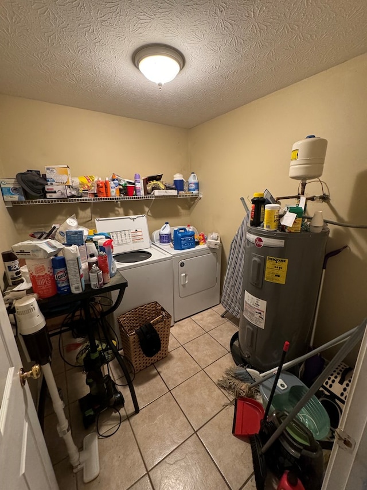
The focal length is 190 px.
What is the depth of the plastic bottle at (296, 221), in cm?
115.2
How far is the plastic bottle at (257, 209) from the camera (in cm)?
131.2
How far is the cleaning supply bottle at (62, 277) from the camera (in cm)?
97.9
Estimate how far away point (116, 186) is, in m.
2.020
